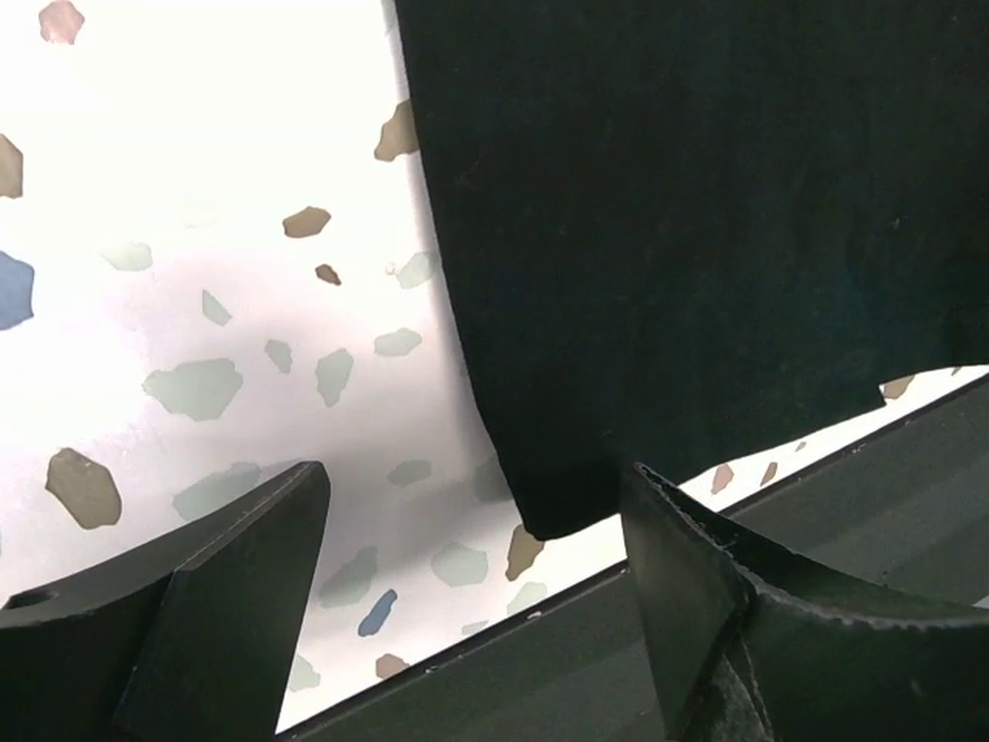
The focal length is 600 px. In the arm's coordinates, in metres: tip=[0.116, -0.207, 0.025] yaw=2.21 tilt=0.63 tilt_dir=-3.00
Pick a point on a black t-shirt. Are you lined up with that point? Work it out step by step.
Black t-shirt: pixel (696, 232)
Where the gripper would land if it went straight down: (453, 450)
Error right in the image ≈ 0.069 m
Error up in the image ≈ 0.057 m
Image right, in the arm's axes = (cos(yaw), sin(yaw)) = (cos(2.21), sin(2.21)) = (-0.597, 0.803)
Image up, in the arm's axes = (-sin(yaw), cos(yaw)) = (-0.803, -0.597)
Move = error right · image right + error up · image up = 0.069 · (-0.597, 0.803) + 0.057 · (-0.803, -0.597) = (-0.087, 0.021) m
Target = tip + move = (0.116, -0.207) + (-0.087, 0.021) = (0.029, -0.186) m
Distance to move = √((-0.087)² + 0.021²) = 0.089 m
Lined up (within 0.02 m)? 0.089 ≥ 0.02, so no
